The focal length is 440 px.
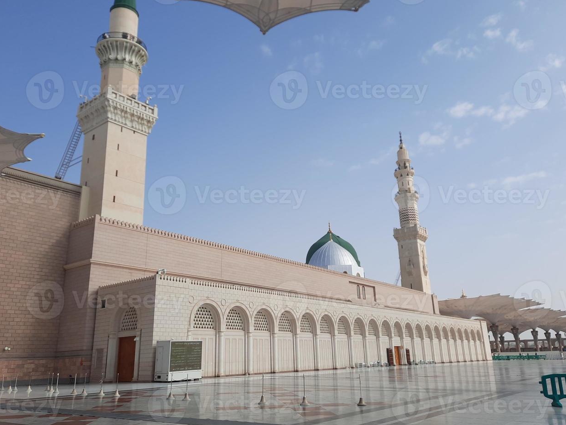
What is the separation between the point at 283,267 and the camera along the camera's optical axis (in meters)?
33.8

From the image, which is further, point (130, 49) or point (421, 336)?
point (421, 336)

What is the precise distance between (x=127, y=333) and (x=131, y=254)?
15.7 feet

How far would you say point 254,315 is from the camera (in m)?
24.4

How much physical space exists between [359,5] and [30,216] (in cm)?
2057

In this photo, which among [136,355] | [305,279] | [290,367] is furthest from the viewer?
[305,279]

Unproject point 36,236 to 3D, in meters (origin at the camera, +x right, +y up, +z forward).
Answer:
(-12.83, -1.23, 23.12)

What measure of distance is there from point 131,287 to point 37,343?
589 cm

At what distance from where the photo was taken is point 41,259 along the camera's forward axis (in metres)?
23.1

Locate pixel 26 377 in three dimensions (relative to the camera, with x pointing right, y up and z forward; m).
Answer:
(-12.03, -7.75, 20.88)

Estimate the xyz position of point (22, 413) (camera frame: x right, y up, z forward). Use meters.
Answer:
(-5.47, -4.22, 9.34)

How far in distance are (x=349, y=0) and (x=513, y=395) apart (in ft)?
33.2

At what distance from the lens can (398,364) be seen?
3683 cm

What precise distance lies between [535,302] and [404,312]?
30.6m

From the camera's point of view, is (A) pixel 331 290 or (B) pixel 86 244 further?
(A) pixel 331 290

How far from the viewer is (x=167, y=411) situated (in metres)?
8.99

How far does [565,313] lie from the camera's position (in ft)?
226

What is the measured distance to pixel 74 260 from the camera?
23.6m

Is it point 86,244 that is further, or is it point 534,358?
point 534,358

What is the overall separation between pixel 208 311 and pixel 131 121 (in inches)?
567

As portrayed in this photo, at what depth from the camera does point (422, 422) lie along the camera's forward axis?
23.1 ft

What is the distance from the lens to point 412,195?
54.5m

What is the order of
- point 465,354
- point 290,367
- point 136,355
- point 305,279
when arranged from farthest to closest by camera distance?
point 465,354
point 305,279
point 290,367
point 136,355
